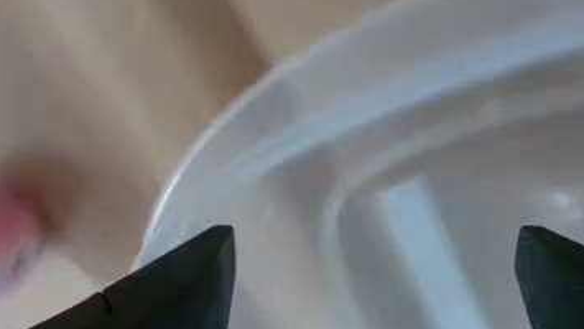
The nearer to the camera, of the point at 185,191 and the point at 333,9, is the point at 333,9.
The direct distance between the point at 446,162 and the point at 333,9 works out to 0.05 meters.
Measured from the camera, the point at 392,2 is 0.12 meters away.
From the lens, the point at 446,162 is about 0.14 meters away.
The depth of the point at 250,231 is 0.16 meters.
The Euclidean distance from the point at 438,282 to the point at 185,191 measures 0.08 meters.
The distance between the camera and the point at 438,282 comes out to 0.16 meters.
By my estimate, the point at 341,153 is 0.14 meters from the camera.
